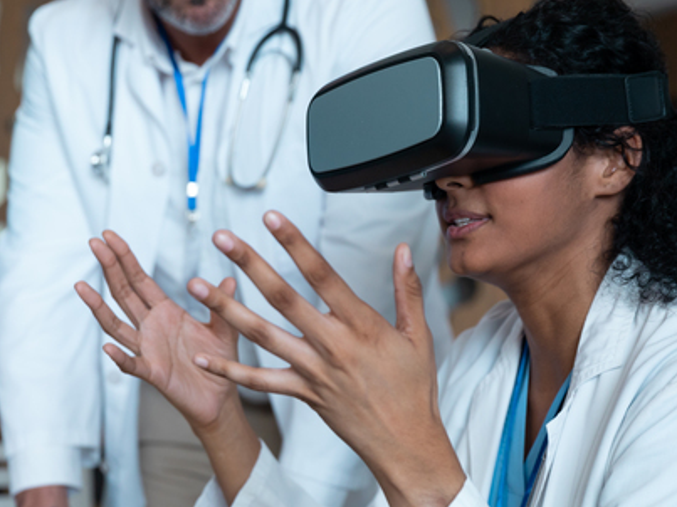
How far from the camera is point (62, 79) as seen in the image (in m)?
1.60

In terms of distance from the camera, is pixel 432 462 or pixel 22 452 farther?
pixel 22 452

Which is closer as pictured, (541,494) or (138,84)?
(541,494)

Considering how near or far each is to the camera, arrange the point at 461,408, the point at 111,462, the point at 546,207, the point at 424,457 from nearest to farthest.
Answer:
the point at 424,457
the point at 546,207
the point at 461,408
the point at 111,462

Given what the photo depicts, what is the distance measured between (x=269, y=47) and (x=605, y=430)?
0.84 meters

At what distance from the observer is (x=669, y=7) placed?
371cm

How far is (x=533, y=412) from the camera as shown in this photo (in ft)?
4.06

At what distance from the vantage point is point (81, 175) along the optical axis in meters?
1.58

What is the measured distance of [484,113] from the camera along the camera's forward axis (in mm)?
900

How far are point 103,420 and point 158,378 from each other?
1.80 feet

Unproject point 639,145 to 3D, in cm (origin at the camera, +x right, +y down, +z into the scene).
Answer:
(34, -12, 111)

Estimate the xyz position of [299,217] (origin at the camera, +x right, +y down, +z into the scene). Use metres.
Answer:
(-0.06, -0.06, 1.52)

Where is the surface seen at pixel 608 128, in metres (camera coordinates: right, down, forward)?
(0.30, -0.14, 1.07)

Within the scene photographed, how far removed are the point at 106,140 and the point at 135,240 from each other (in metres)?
0.18

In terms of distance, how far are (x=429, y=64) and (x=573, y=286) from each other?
377mm

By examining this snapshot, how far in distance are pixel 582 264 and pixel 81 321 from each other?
0.84 metres

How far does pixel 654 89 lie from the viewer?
1.01 metres

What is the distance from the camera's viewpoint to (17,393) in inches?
58.2

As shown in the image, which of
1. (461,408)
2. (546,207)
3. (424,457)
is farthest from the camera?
(461,408)

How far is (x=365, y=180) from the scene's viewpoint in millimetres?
961

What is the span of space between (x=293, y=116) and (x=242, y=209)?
0.55 feet

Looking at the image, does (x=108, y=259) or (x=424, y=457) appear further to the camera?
(x=108, y=259)

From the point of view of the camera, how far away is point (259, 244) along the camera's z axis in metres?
1.52
